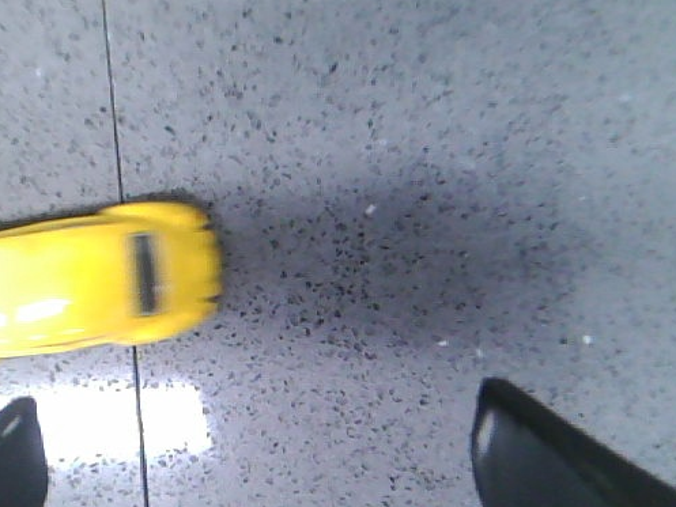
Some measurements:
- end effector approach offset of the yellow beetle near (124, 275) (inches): 4.1
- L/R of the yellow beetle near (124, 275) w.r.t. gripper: left
